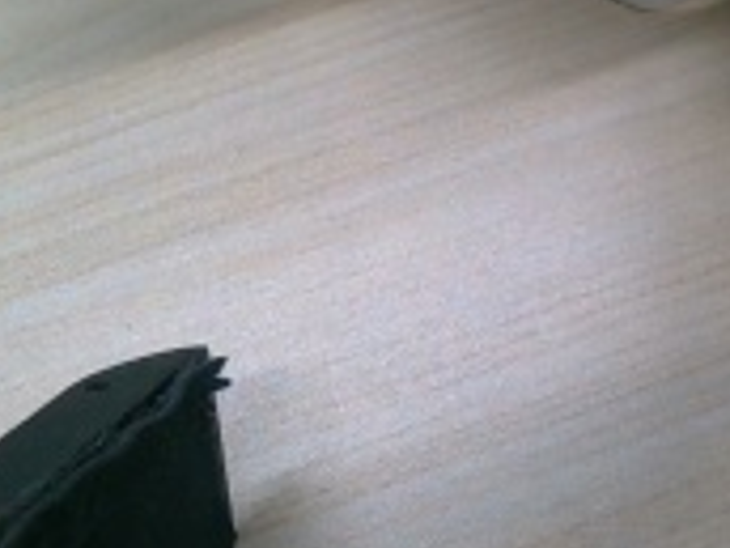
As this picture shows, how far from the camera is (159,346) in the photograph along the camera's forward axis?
0.12 metres

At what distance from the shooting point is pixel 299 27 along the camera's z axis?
14.1cm

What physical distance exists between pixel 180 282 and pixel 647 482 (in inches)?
2.46

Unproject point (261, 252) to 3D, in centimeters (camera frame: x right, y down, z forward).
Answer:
(-1.2, -0.2, 12.2)

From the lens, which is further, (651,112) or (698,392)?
(651,112)

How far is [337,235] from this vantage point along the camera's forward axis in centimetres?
12.1

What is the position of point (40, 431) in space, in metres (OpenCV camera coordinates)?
(-0.025, 0.013, 0.078)

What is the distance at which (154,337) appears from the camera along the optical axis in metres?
0.12

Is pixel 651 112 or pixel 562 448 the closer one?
pixel 562 448

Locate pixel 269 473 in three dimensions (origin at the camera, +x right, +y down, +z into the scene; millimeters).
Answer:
(-10, 23, 107)

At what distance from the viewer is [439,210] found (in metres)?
0.12

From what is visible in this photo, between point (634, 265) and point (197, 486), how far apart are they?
57mm

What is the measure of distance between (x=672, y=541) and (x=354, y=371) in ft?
0.14

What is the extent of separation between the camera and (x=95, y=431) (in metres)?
0.08

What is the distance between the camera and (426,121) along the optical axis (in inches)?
5.04

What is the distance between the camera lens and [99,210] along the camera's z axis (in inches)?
5.13

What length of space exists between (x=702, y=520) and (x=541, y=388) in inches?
0.93

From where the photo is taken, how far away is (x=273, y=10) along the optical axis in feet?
0.47
